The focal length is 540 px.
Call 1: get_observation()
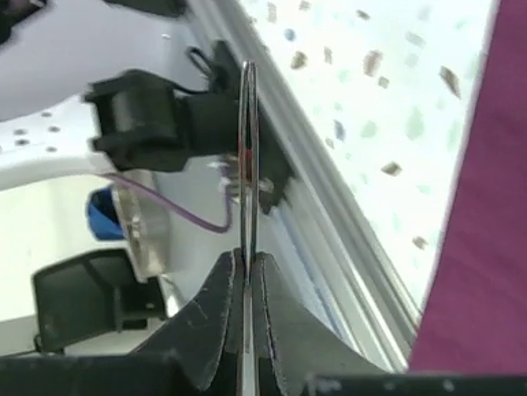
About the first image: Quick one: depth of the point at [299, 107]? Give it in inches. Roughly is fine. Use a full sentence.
Measured from the camera, the point at [299, 107] is 18 inches away.

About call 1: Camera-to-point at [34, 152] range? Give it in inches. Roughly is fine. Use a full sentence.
The point at [34, 152] has a depth from the camera of 18 inches.

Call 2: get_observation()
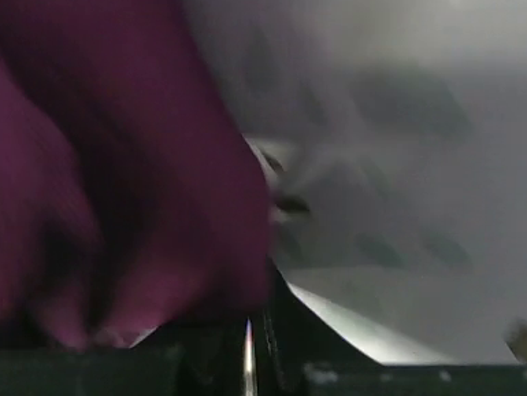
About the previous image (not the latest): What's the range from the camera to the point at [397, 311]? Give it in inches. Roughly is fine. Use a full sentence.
The point at [397, 311] appears at a camera distance of 15 inches.

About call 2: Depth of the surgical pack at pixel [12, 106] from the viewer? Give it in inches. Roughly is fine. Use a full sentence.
The distance between the lens and the surgical pack at pixel [12, 106] is 3 inches.

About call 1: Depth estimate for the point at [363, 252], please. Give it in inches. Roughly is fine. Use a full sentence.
Relative to the camera, the point at [363, 252] sits at a depth of 16 inches.

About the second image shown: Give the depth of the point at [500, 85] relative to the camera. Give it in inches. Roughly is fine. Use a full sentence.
In camera coordinates, the point at [500, 85] has a depth of 3 inches.

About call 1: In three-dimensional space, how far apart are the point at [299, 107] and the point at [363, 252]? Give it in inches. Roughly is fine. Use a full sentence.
The straight-line distance between the point at [299, 107] and the point at [363, 252] is 5 inches.

